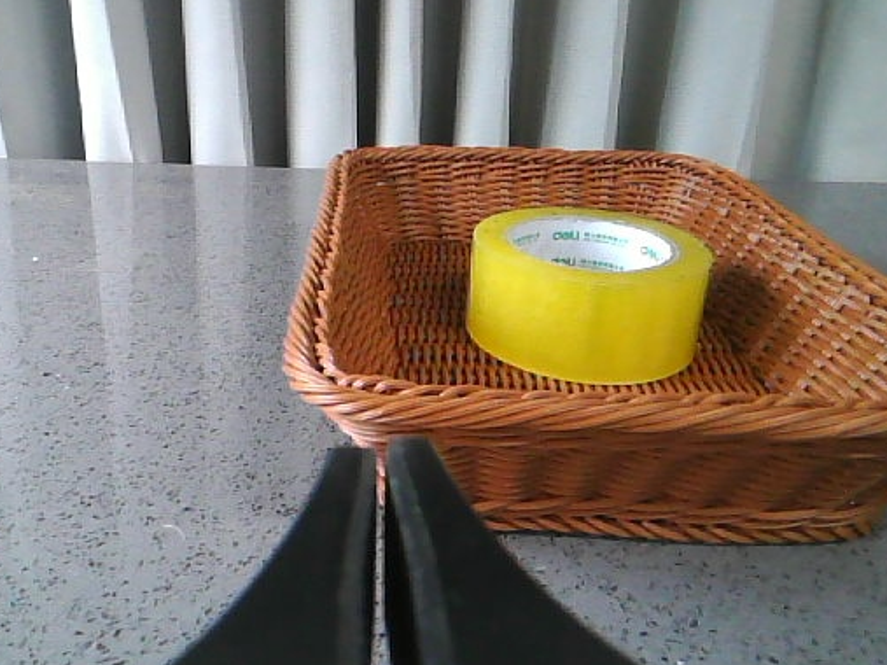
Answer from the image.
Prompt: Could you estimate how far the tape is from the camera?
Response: 14.4 inches

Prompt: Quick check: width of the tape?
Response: 4.2 inches

